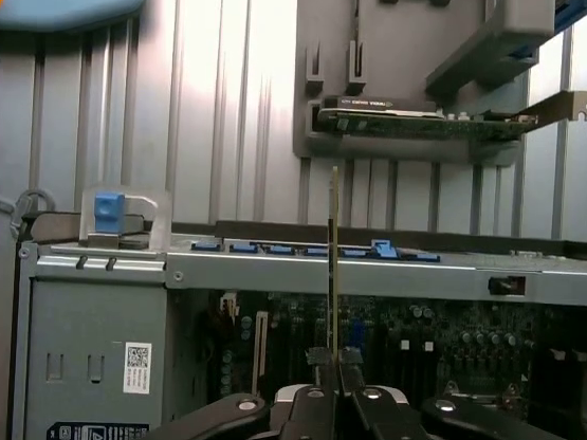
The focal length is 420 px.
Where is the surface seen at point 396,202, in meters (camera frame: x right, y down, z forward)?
(0.093, -0.016, 0.376)

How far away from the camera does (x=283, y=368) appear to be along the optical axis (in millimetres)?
353

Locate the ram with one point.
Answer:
(336, 262)

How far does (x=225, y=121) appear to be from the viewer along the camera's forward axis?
37.1cm

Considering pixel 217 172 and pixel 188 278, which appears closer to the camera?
pixel 188 278

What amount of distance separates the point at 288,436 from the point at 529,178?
1.242 ft

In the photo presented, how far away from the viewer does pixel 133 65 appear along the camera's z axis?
0.37m

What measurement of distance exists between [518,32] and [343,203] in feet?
0.62

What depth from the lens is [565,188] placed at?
38.0cm

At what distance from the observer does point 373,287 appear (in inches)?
8.13

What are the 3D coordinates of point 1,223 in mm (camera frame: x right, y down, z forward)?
(-254, 3, 367)

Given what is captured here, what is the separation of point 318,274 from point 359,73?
21.4 cm

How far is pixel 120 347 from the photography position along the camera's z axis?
209mm

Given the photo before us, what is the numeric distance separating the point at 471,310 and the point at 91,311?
300 millimetres

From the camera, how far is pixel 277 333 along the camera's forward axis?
352 mm

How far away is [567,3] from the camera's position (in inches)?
10.24

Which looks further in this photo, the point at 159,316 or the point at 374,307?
the point at 374,307

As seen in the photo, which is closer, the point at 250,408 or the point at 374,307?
the point at 250,408
